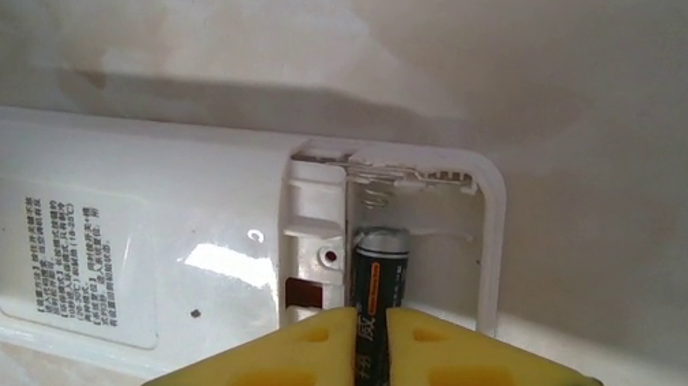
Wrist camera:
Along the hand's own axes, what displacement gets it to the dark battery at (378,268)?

0.0 inches to the right, then 0.3 inches up, then 0.3 inches forward

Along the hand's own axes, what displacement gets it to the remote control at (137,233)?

1.7 inches to the left, then 0.4 inches up, then 0.5 inches forward

